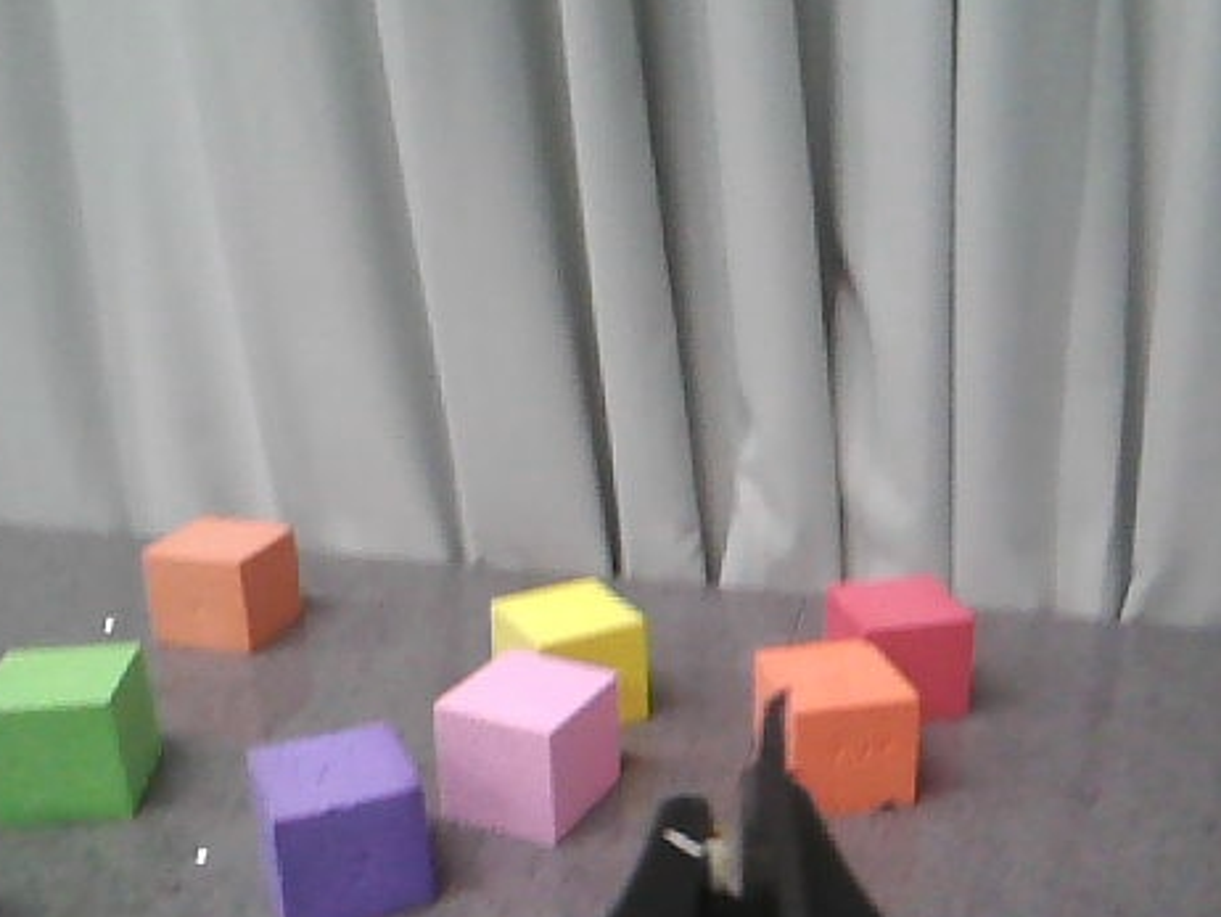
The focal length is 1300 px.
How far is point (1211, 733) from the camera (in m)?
0.678
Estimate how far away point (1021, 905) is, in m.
0.544
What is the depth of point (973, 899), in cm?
54.8
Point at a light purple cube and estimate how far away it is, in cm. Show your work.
Pixel: (342, 815)
Edge pixels: (264, 848), (424, 814)
Span in the image = sqrt((424 - 264)**2 + (848 - 814)**2) = 164 px
Real span ~ 6.1 cm
Distance from the camera = focal length * real span / span in the image = 1300 * 6.1 / 164 = 48.4 cm
